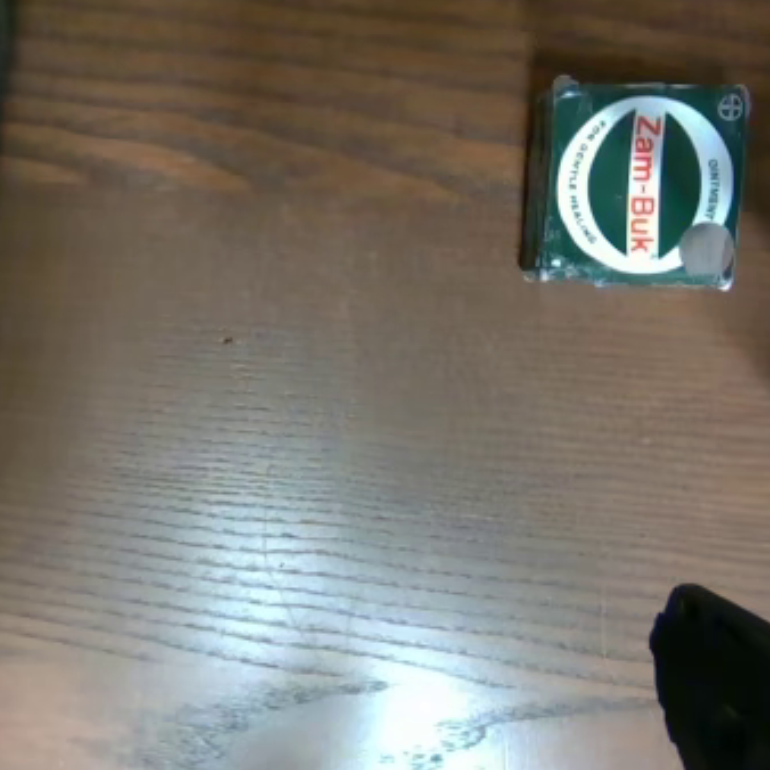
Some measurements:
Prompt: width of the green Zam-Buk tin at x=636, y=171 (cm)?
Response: Approximately 6.5 cm.

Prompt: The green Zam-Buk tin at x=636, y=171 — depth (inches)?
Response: Approximately 9.2 in.

